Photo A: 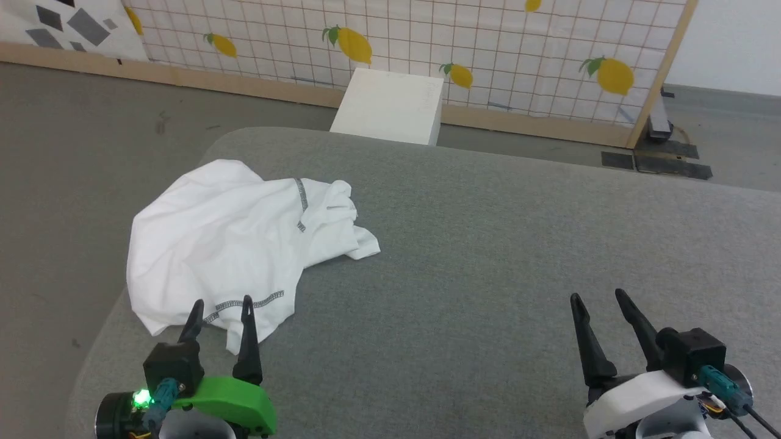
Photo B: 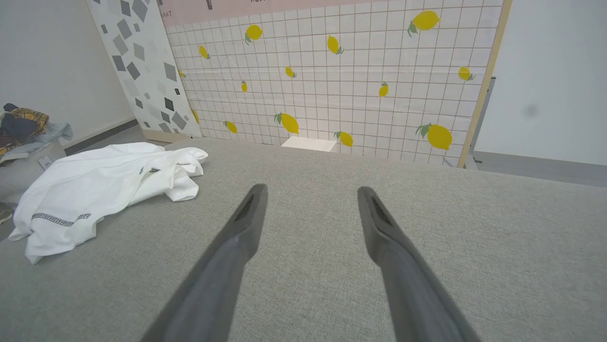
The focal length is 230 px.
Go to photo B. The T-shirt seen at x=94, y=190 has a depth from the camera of 34.1 cm.
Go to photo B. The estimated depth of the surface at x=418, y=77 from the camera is 74.8 cm.
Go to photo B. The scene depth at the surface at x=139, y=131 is 176.2 cm.
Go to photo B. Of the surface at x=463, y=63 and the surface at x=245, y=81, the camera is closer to the surface at x=463, y=63.
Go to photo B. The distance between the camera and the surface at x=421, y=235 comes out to 25.4 cm.
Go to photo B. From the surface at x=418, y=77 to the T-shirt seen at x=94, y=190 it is 86.3 cm.
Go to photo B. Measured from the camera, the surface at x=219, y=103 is 115.1 cm away.
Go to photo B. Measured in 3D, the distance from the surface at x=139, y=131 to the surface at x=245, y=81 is 125.0 cm.
